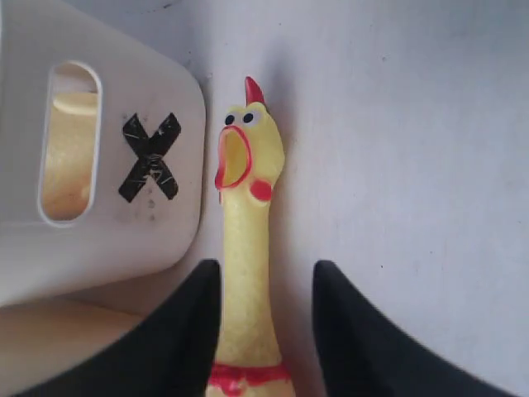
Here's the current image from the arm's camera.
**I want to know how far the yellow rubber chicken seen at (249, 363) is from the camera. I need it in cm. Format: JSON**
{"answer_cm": 20.0}

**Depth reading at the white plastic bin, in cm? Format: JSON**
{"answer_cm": 24.3}

